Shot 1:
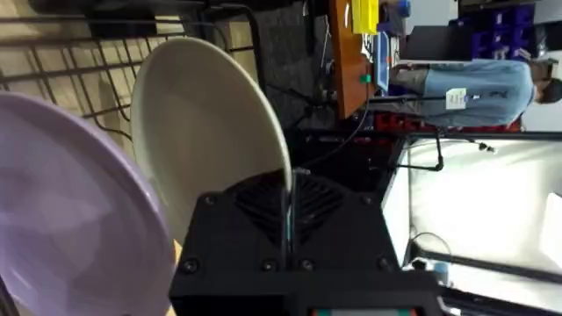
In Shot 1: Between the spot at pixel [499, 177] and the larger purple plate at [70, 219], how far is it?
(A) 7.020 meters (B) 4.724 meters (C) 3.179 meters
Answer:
C
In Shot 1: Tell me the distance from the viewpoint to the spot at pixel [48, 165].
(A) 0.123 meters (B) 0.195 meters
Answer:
B
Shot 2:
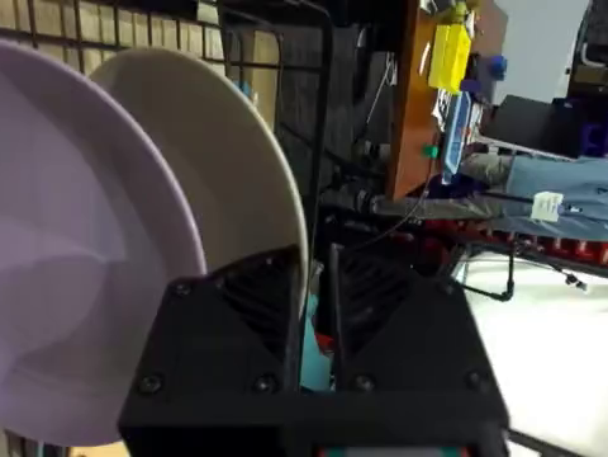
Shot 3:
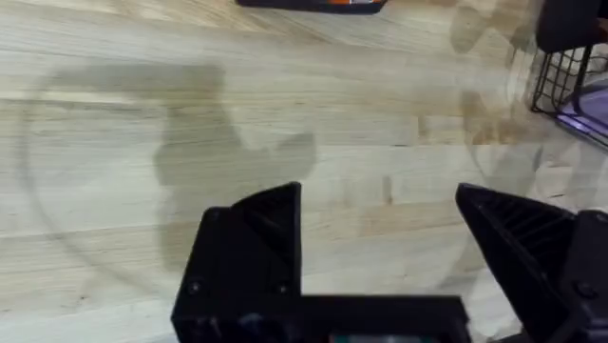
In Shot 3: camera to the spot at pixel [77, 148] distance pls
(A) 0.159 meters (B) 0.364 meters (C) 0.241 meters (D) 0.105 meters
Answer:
B
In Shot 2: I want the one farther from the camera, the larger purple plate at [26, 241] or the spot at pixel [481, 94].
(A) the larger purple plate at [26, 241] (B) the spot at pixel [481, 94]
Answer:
B
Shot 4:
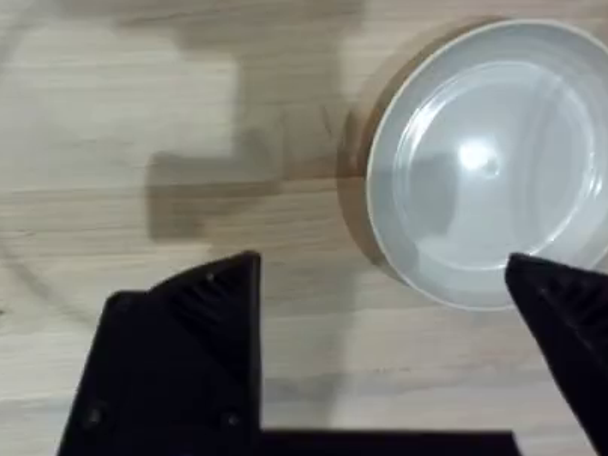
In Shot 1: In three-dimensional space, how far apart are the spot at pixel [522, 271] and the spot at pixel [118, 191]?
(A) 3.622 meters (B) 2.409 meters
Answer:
A
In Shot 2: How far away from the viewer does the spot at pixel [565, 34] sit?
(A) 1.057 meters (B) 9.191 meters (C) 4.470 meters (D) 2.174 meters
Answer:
C
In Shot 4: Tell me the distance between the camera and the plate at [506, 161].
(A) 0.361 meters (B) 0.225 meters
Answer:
A
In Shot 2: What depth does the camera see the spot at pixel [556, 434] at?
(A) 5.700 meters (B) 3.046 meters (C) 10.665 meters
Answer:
B
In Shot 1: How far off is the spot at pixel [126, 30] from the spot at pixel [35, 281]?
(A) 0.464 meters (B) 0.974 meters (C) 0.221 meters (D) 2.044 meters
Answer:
C
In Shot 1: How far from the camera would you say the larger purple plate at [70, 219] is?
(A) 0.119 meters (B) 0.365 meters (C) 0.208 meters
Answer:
C
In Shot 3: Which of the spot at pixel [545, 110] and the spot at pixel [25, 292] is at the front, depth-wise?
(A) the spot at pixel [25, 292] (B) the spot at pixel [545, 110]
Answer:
A
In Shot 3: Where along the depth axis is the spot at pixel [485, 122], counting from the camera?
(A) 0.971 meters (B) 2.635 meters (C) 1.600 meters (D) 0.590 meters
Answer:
D
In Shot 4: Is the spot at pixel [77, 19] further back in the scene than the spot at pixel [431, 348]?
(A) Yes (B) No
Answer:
B
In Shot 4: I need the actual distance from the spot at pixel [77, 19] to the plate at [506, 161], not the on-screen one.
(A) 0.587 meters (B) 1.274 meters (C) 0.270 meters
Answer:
C
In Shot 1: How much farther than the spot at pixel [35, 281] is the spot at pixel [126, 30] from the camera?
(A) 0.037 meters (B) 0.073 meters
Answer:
B
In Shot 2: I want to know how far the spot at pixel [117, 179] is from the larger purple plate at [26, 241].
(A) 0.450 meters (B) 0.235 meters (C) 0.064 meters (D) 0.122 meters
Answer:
C
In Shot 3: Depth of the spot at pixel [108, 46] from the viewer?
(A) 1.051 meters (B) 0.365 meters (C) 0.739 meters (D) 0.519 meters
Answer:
B
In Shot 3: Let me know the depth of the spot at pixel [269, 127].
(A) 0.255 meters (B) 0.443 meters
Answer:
B
